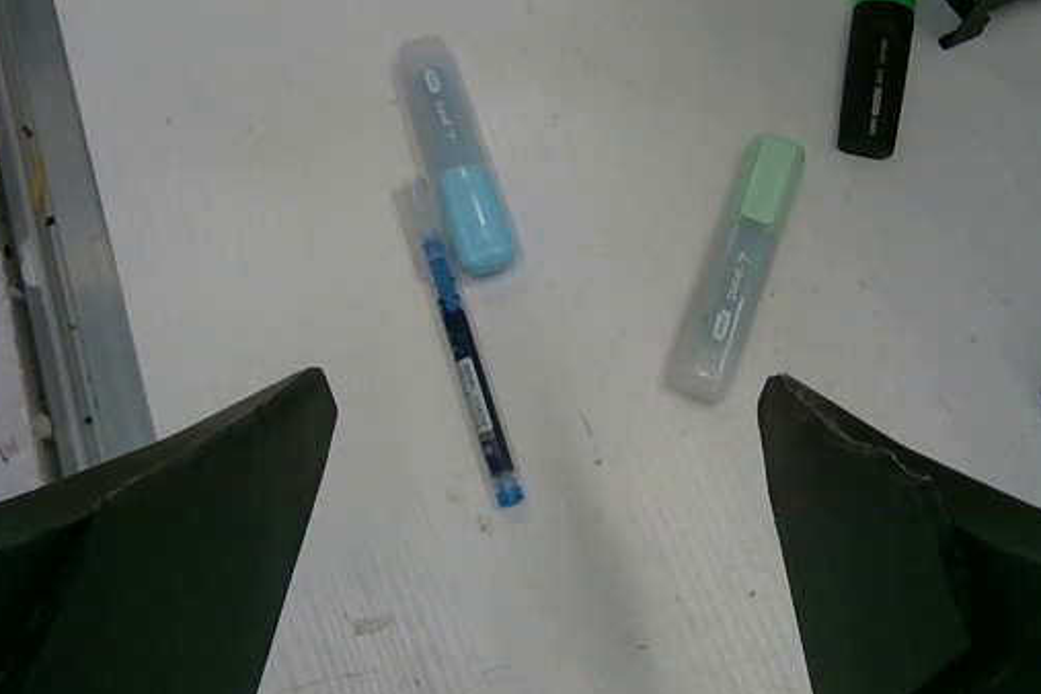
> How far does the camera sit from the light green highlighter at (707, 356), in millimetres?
306 mm
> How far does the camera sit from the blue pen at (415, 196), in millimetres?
346 mm
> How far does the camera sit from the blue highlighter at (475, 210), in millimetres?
324 mm
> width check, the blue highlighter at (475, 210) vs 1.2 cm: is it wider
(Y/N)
Y
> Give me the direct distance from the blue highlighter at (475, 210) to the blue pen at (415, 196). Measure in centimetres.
3.7 cm
